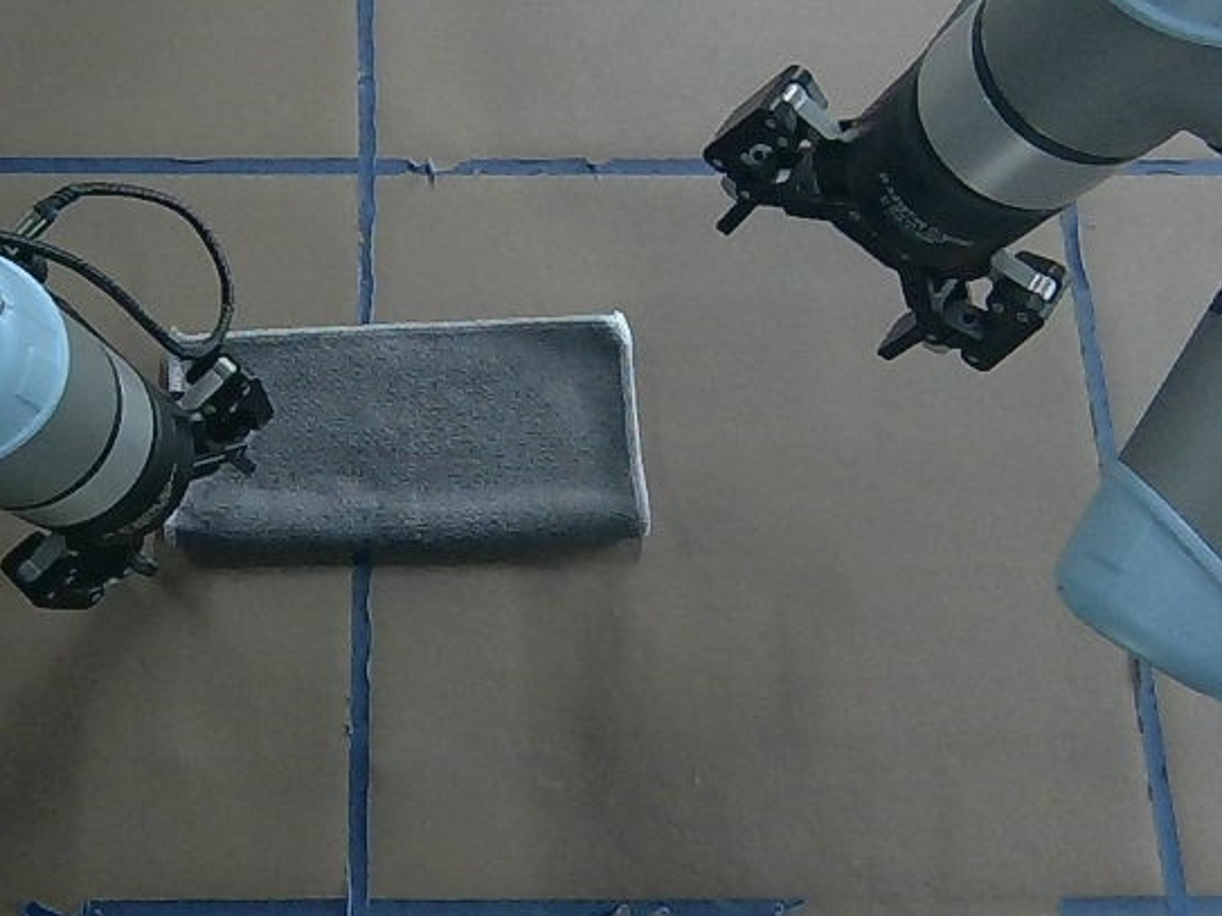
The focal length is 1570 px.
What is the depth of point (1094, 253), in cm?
88.3
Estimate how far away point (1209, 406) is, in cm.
46.7
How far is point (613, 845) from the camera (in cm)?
76.6
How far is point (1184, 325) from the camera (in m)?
0.862
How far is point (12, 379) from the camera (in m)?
0.491
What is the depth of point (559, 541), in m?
0.816
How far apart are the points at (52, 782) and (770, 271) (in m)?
0.469
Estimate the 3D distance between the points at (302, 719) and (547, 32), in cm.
42.2
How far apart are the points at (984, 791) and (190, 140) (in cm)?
54.7
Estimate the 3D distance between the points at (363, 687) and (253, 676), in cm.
5.6
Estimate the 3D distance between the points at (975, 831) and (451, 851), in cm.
25.7
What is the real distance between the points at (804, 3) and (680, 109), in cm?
10.9
